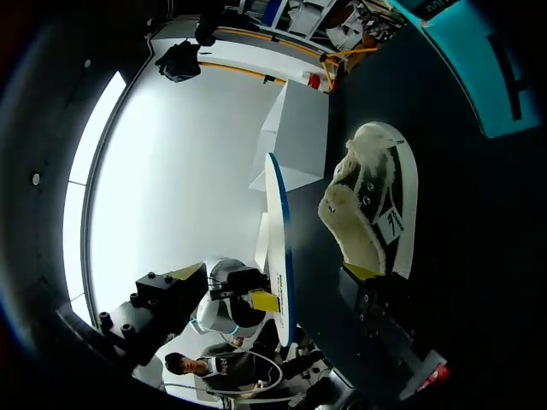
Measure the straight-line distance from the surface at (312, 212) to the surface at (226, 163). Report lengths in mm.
approximately 1309 millimetres
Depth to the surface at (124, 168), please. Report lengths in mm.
approximately 1292 millimetres
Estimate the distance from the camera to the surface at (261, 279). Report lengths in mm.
approximately 292 millimetres
